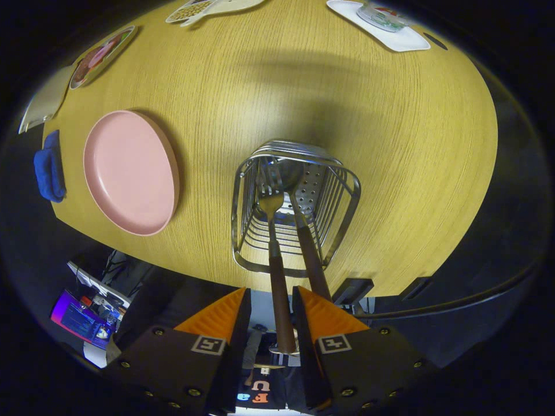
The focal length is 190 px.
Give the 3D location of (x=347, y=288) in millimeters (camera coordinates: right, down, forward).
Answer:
(122, 156, 284)

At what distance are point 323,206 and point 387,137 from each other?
0.413 ft

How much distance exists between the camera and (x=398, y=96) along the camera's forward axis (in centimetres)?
15.3

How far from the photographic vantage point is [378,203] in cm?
22.0

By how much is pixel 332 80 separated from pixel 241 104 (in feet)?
0.351

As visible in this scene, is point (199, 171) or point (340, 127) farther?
point (199, 171)

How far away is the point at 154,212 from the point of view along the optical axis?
24.6cm

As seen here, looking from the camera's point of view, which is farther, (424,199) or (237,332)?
(424,199)

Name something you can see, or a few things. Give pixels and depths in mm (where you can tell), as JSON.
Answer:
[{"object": "wire cutlery holder", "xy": [312, 184]}, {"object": "spoon", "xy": [304, 231]}, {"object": "fork", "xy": [274, 231]}, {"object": "wooden counter", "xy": [391, 144], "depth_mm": 185}, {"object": "pink plate", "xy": [130, 171], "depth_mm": 219}, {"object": "blue cloth", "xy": [50, 166]}]

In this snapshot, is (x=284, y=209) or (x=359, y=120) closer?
(x=359, y=120)

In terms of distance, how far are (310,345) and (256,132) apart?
21.8 centimetres

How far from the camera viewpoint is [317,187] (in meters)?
0.212

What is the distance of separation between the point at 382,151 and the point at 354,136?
40 mm

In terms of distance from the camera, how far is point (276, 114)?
0.601ft

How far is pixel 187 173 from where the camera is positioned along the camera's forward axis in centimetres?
22.2

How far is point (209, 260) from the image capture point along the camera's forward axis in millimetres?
292

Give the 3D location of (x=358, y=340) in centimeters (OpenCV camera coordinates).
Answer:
(3.8, 6.8, 6.0)

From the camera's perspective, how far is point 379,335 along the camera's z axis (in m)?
0.060
